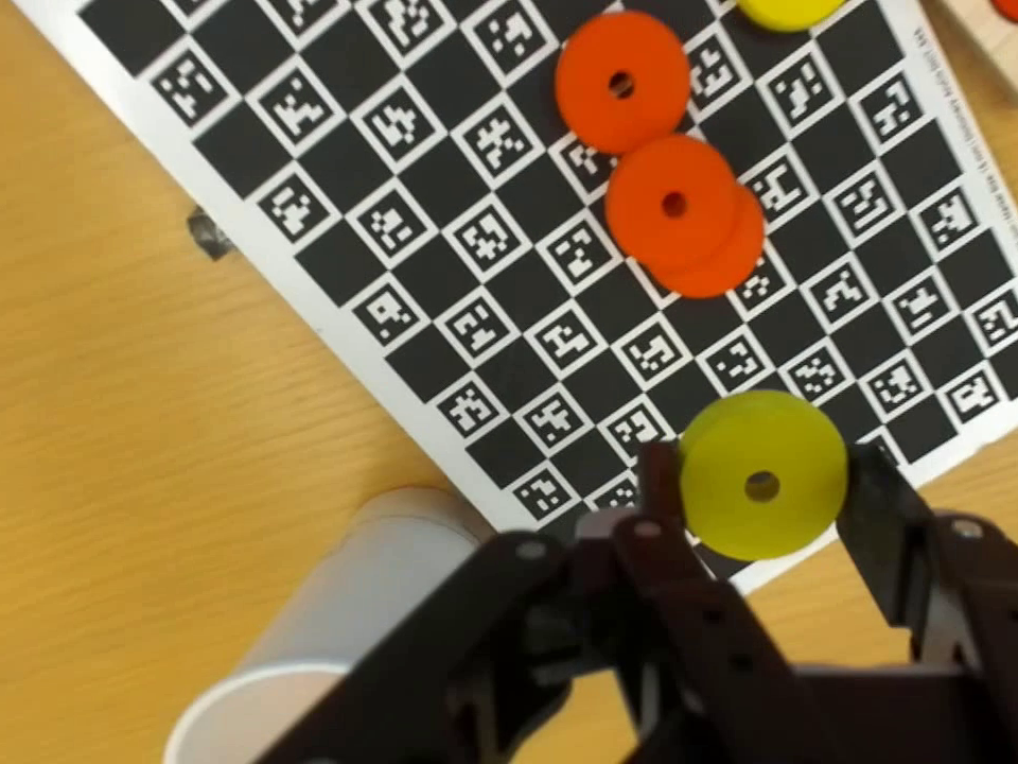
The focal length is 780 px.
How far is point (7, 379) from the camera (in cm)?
26.9
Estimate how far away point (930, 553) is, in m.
0.12
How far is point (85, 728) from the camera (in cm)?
33.5
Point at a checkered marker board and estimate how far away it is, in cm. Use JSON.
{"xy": [350, 123], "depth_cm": 22.1}
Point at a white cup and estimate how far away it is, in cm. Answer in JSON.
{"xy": [417, 532], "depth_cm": 25.8}
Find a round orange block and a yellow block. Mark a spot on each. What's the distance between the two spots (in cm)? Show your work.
Round orange block: pixel (624, 75), depth ≈ 21.6 cm
Yellow block: pixel (760, 447), depth ≈ 16.3 cm
Offset across the image ≈ 10.3 cm
Depth offset = 21.6 - 16.3 = 5.3 cm
Total distance = sqrt(offset across the image^2 + depth offset^2) = sqrt(10.3^2 + 5.3^2) = 11.6 cm
